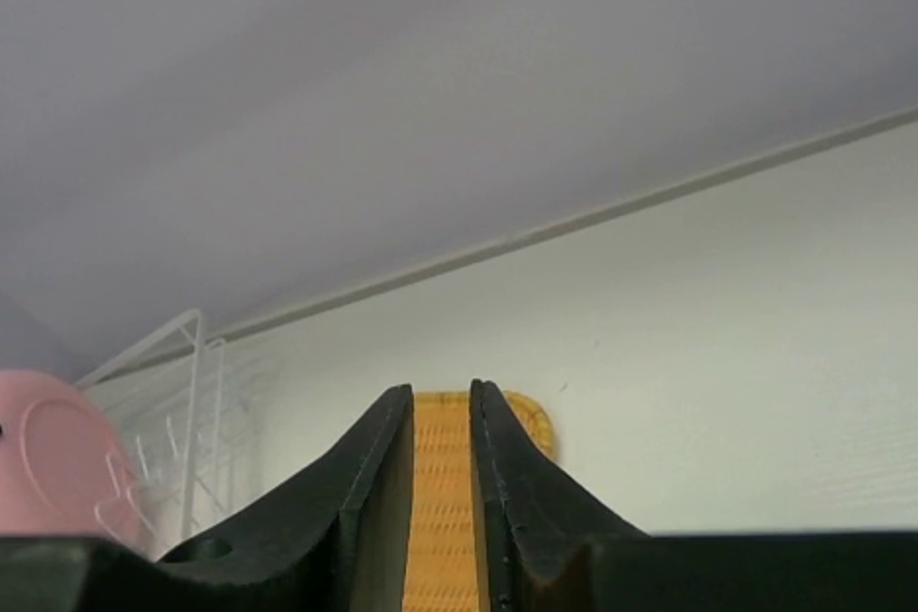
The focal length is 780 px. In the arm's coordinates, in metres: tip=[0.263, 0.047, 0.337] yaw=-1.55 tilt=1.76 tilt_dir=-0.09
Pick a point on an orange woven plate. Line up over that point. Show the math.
Orange woven plate: at (440, 583)
Where the gripper would land: below the image
Error right in the image ≈ -0.174 m
Error up in the image ≈ 0.173 m
Image right, in the arm's axes = (cos(yaw), sin(yaw)) = (cos(-1.55), sin(-1.55)) = (0.021, -1.000)
Image up, in the arm's axes = (-sin(yaw), cos(yaw)) = (1.000, 0.021)
Move = error right × image right + error up × image up = -0.174 × (0.021, -1.000) + 0.173 × (1.000, 0.021) = (0.169, 0.178) m
Target = tip + move = (0.263, 0.047) + (0.169, 0.178) = (0.432, 0.225) m
Length of the move = √(0.169² + 0.178²) = 0.245 m
Already lined up (within 0.02 m)? 0.245 ≥ 0.02, so no
